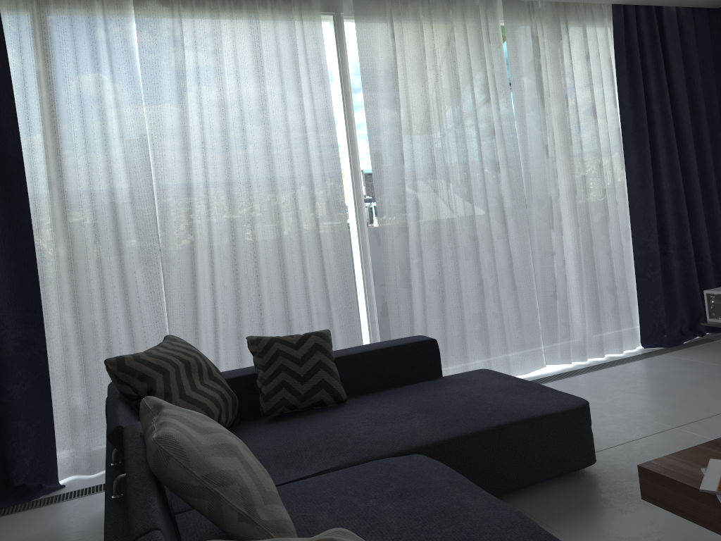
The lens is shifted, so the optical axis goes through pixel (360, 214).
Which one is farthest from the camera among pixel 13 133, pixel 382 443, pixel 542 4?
pixel 542 4

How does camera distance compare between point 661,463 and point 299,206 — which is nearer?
point 661,463

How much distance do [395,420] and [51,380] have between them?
1842 millimetres

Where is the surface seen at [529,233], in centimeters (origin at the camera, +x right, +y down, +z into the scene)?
(115, 13, 425)

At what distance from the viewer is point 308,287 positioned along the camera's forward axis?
3692 mm

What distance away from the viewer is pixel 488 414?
8.24 ft

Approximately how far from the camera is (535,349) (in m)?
4.22

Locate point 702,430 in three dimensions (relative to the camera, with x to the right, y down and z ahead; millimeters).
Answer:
(1594, 1006, 2900)

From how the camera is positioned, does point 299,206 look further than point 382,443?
Yes

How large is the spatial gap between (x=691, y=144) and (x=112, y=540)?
4.75 meters

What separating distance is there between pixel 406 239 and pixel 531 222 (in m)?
0.98

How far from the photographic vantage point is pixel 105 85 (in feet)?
11.0

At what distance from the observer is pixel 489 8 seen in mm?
4249

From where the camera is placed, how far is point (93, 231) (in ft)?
10.7

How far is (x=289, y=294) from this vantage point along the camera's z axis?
3635 mm

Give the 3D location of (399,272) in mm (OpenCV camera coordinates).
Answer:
(244, 362, 3888)

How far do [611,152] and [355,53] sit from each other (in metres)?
2.06

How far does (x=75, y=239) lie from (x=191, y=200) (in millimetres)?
617

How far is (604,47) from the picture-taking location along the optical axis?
15.1ft

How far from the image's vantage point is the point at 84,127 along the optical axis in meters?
3.28

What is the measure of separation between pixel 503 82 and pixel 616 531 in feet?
9.56

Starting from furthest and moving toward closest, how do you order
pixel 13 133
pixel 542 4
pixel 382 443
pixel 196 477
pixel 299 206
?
pixel 542 4 > pixel 299 206 > pixel 13 133 > pixel 382 443 > pixel 196 477

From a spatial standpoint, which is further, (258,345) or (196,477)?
(258,345)
